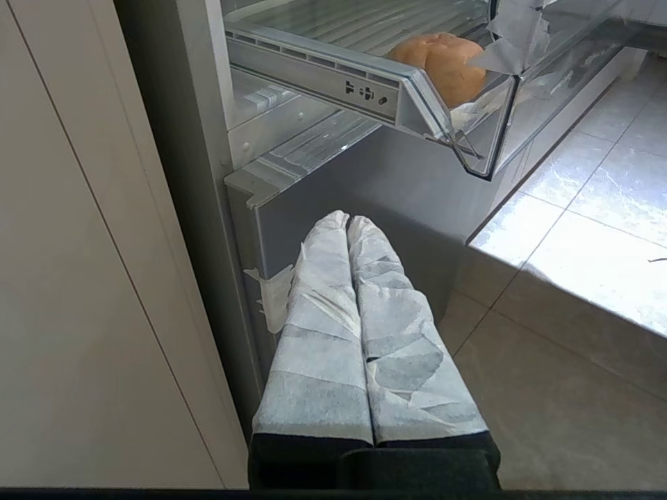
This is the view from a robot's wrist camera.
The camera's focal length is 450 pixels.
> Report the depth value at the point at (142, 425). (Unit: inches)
about 21.6 inches
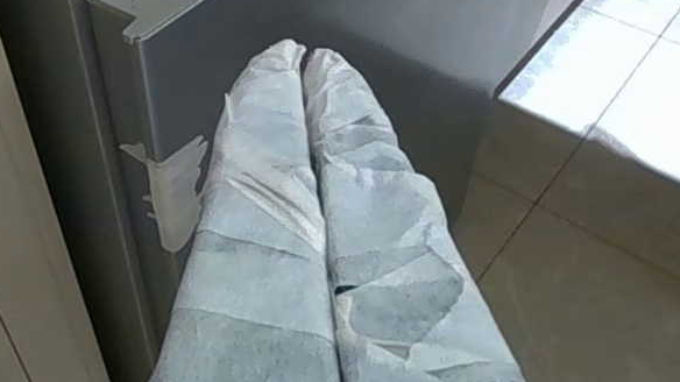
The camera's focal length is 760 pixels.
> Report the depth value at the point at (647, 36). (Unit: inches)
about 68.7 inches
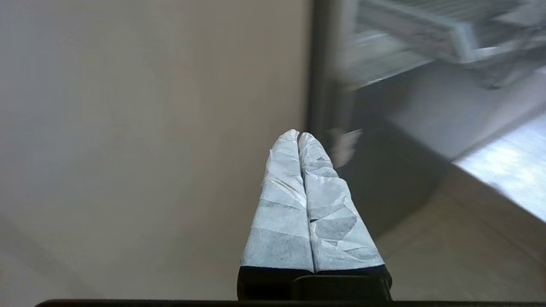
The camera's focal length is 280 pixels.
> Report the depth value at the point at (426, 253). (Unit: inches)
about 47.1 inches
